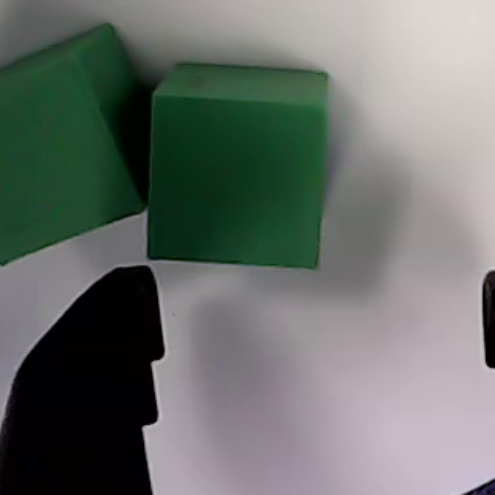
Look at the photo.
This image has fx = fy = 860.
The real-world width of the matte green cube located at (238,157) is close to 2 cm.
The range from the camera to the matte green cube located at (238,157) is 10 cm.
